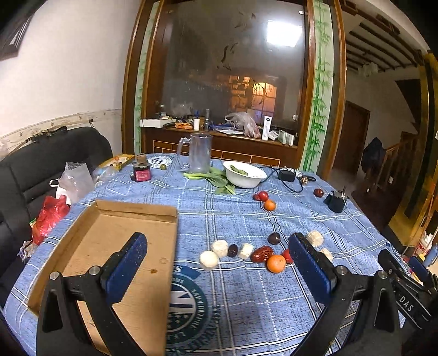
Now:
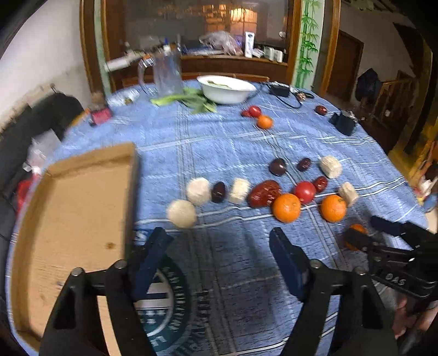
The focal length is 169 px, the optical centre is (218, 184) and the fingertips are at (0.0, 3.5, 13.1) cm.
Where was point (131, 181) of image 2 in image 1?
[175, 234]
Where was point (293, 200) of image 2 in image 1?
[280, 258]
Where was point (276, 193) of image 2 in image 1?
[270, 254]
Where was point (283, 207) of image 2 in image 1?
[273, 262]
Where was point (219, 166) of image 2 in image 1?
[234, 234]
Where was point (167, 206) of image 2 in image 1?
[197, 254]
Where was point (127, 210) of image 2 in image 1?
[173, 251]
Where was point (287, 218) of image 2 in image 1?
[275, 270]
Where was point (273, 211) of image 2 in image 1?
[267, 265]
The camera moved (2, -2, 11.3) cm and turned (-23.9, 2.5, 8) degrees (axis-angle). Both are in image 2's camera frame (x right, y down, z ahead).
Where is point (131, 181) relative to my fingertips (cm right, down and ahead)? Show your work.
In image 1: (175, 234)
Lens distortion: too large to triangulate
Depth by eye: about 19.0 cm
Right of the camera: about -10.8 cm
Down from the camera: about -0.4 cm
Offset = (right, down, depth) - fingertips = (-10.8, -0.4, 19.0) - (0.0, 3.5, 13.1) = (-10.8, -3.9, 5.9) cm
Between the fingers? no
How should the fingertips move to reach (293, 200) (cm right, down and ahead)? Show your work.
In image 1: (280, 258)
Lens distortion: too large to triangulate
Depth by eye: about 17.3 cm
Right of the camera: about 8.3 cm
Down from the camera: about 1.7 cm
Offset = (right, down, depth) - fingertips = (8.3, 1.7, 17.3) - (0.0, 3.5, 13.1) = (8.3, -1.8, 4.2) cm
Between the fingers? no
